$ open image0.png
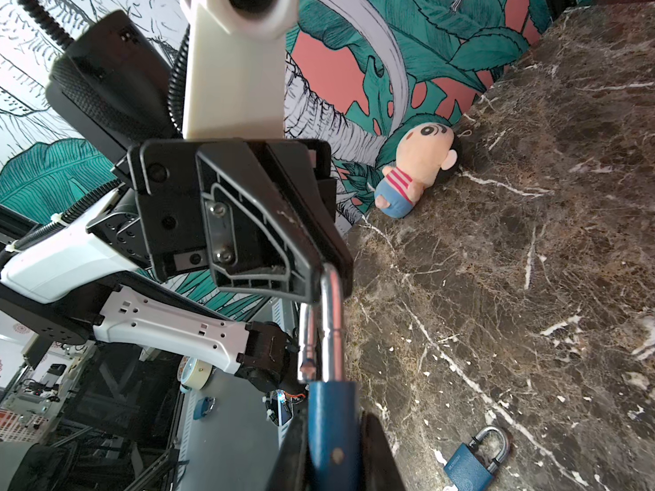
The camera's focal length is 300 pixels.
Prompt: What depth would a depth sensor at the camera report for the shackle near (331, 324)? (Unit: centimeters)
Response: 8.3 centimetres

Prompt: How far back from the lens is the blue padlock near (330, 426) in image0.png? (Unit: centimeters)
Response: 7.0 centimetres

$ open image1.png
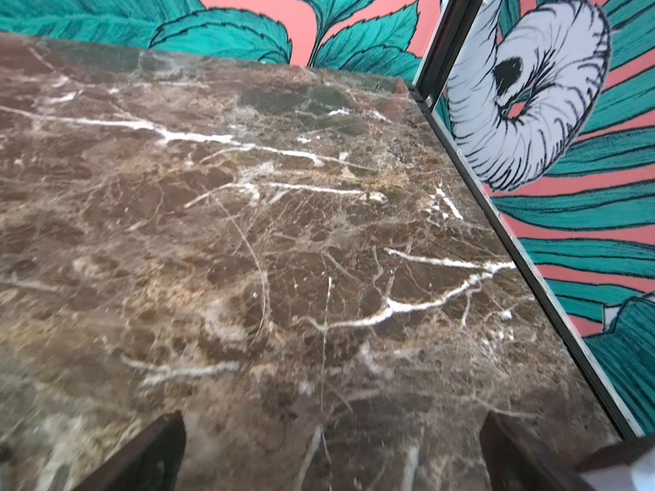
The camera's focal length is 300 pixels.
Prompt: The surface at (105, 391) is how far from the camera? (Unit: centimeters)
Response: 14.9 centimetres

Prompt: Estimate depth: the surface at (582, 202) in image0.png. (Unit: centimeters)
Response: 36.1 centimetres

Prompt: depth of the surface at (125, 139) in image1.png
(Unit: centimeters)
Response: 25.4 centimetres

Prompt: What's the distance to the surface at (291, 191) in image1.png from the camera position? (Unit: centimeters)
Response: 25.6 centimetres

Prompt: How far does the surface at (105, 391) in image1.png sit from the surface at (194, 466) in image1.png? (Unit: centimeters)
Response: 5.8 centimetres

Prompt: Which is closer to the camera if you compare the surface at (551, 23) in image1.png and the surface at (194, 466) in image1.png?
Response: The surface at (194, 466) in image1.png

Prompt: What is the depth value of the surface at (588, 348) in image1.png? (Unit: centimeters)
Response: 26.9 centimetres

